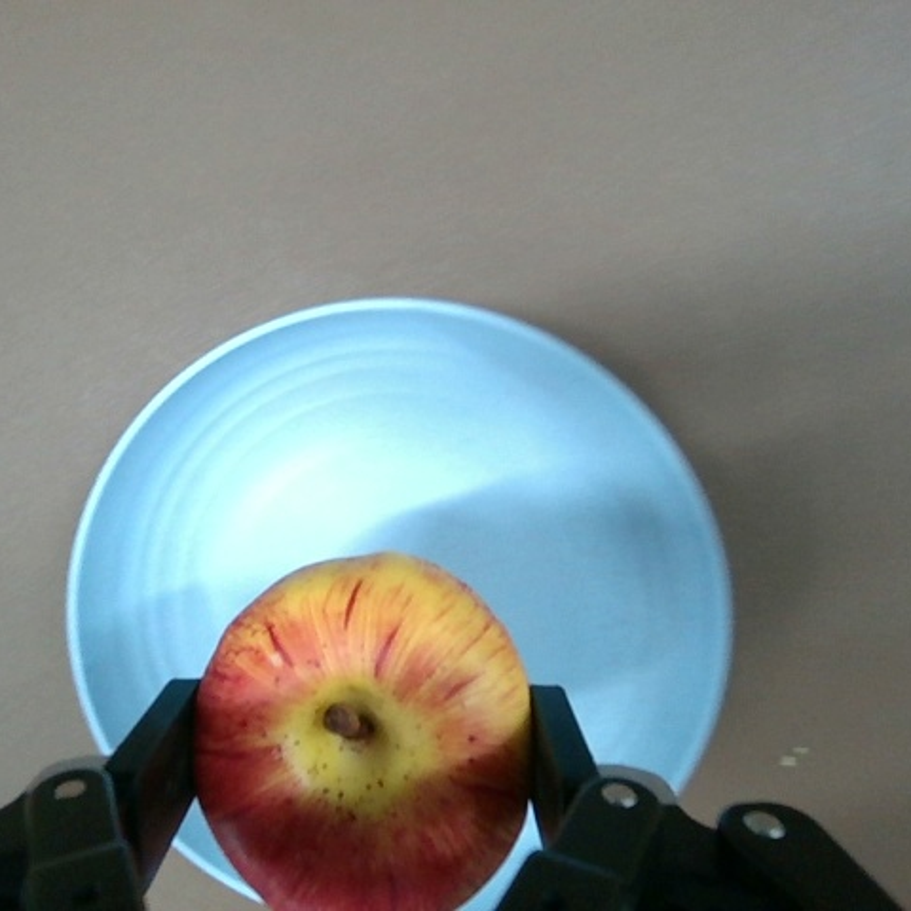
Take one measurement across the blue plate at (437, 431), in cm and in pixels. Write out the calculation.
True size ~ 18.9 cm
Edge pixels: (84, 513), (721, 555)
Size in pixels = sqrt((721 - 84)**2 + (555 - 513)**2) = 638 px
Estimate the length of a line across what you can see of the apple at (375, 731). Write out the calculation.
True size ~ 6.4 cm
Edge pixels: (196, 731), (528, 731)
Size in pixels = 528 - 196 = 332 px
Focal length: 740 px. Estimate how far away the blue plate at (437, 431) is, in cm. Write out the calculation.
Distance from the camera = focal length * true size / size in pixels = 740 * 18.9 / 638 = 21.9 cm
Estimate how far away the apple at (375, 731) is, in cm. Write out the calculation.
Distance from the camera = focal length * true size / size in pixels = 740 * 6.4 / 332 = 14.3 cm
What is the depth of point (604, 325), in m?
0.23
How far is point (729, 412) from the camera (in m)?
0.23
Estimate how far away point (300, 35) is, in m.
0.23
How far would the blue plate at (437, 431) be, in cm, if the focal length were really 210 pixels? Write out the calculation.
Distance from the camera = focal length * true size / size in pixels = 210 * 18.9 / 638 = 6.2 cm
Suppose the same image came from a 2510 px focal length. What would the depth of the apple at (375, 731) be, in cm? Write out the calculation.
Distance from the camera = focal length * true size / size in pixels = 2510 * 6.4 / 332 = 48.4 cm
